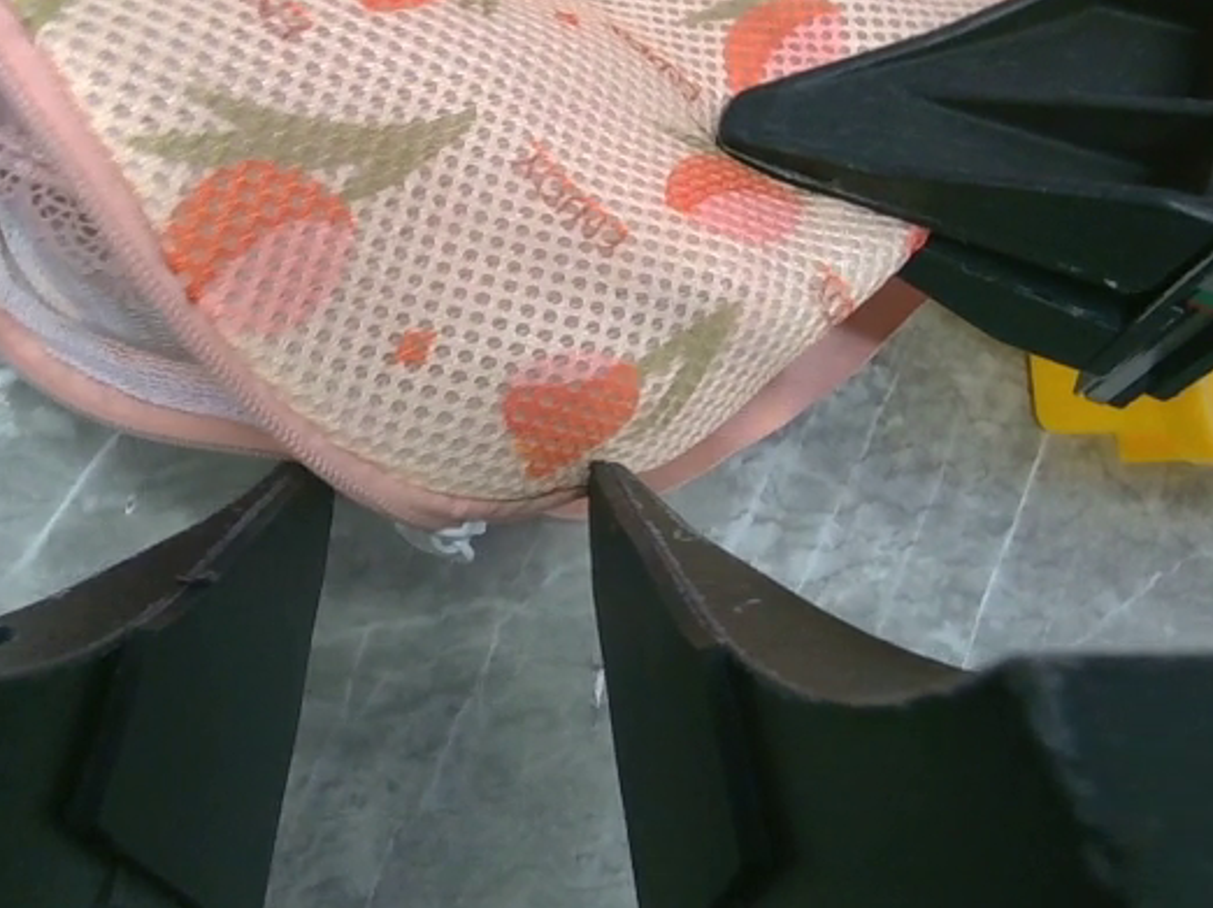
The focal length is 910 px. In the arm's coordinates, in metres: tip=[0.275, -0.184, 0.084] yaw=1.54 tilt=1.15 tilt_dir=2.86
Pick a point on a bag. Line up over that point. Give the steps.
Bag: pixel (324, 107)
Going straight down, the gripper lands at: (457, 478)
Error right in the picture ≈ -0.031 m
Error up in the picture ≈ 0.051 m
Picture right, in the arm's axes = (cos(yaw), sin(yaw)) = (cos(1.54), sin(1.54)) = (0.031, 1.000)
Picture up, in the arm's axes = (-sin(yaw), cos(yaw)) = (-1.000, 0.031)
Move = error right · picture right + error up · picture up = -0.031 · (0.031, 1.000) + 0.051 · (-1.000, 0.031) = (-0.052, -0.029) m
New position = tip + move = (0.275, -0.184) + (-0.052, -0.029) = (0.223, -0.213) m
Distance to move = √((-0.052)² + (-0.029)²) = 0.060 m
Lined up to begin with (within 0.02 m)? 0.060 ≥ 0.02, so no
